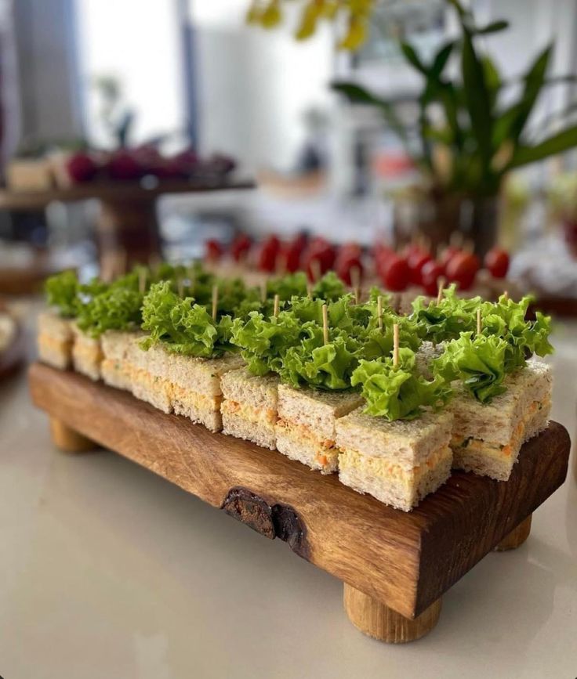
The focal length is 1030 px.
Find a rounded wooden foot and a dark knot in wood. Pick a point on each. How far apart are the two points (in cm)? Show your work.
Rounded wooden foot: at (387, 619), depth ≈ 47.1 cm
Dark knot in wood: at (267, 518), depth ≈ 48.9 cm
Gap in the image plane ≈ 7.0 cm
Depth gap = 48.9 - 47.1 = 1.8 cm
Distance = √(gap in the image plane² + depth gap²) = √(7.0² + 1.8²) = 7.2 cm
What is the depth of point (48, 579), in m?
0.527
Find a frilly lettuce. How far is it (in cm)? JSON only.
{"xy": [397, 388], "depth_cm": 45.2}
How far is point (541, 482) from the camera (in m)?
0.504
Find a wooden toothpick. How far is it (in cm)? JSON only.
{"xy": [324, 324], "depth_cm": 49.6}
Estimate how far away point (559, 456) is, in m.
0.514
